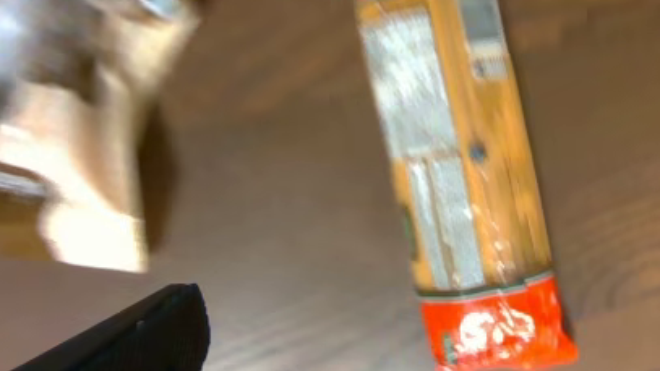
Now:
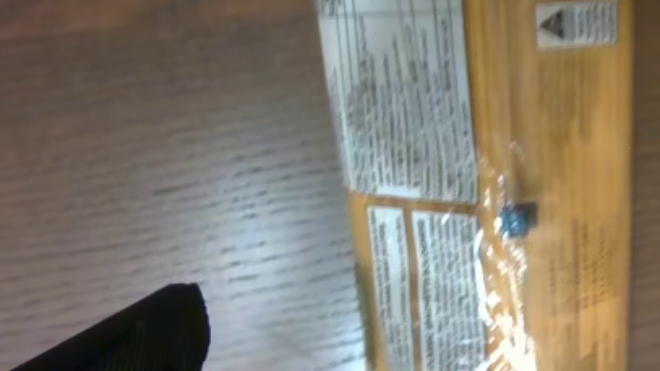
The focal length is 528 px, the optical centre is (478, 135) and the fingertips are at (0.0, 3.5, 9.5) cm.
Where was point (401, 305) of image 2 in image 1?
[430, 213]
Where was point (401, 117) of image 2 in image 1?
[418, 117]
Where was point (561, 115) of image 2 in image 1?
[488, 107]
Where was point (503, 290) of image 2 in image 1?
[478, 192]
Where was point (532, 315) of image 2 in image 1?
[493, 202]
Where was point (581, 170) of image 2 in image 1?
[502, 131]
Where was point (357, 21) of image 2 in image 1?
[392, 79]
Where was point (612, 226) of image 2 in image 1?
[522, 157]
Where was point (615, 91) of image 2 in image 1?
[510, 96]
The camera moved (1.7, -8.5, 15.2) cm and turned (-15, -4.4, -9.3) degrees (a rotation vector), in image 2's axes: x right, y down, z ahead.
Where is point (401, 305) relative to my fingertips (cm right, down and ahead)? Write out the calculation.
Same point in image 1: (430, 213)
Lens distortion: small
Without the rotation = (430, 213) rotated by (15, 4.4, 9.3) degrees = (470, 69)
Parallax in y = 69 − 305 = -236 px
Pixels from centre = 69 − 135 = -66 px
Depth = (focal length × move down − pixels from centre × move ahead) / parallax = (528 × (-8.5) − (-66) × 15.2) / (-236) = (-4488 − (-1003.2)) / (-236) = -3484.8 / (-236) = 14.8 cm
Right of the camera = (x − centre x) × depth / focal length = (401 − 478) × 14.8 / 528 = -2.2 cm
Down from the camera = (y − centre y) × depth / focal length = (305 − 135) × 14.8 / 528 = 4.8 cm
Offset = (right, down, depth) − fingertips = (-2.2, 4.8, 14.8) − (0.0, 3.5, 9.5) = (-2.2, 1.3, 5.3) cm
Would closing now pinch that exact spot? no
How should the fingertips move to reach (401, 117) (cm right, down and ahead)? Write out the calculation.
Same point in image 1: (418, 117)
Lens distortion: small
Without the rotation = (418, 117) rotated by (15, 4.4, 9.3) degrees = (472, -32)
Parallax in y = -32 − 117 = -149 px
Pixels from centre = -32 − 135 = -167 px
Depth = (focal length × move down − pixels from centre × move ahead) / parallax = (528 × (-8.5) − (-167) × 15.2) / (-149) = (-4488 − (-2538.4)) / (-149) = -1949.6 / (-149) = 13.1 cm
Right of the camera = (x − centre x) × depth / focal length = (401 − 478) × 13.1 / 528 = -1.9 cm
Down from the camera = (y − centre y) × depth / focal length = (117 − 135) × 13.1 / 528 = -0.4 cm
Offset = (right, down, depth) − fingertips = (-1.9, -0.4, 13.1) − (0.0, 3.5, 9.5) = (-1.9, -3.9, 3.6) cm
Would closing now pinch that exact spot? no
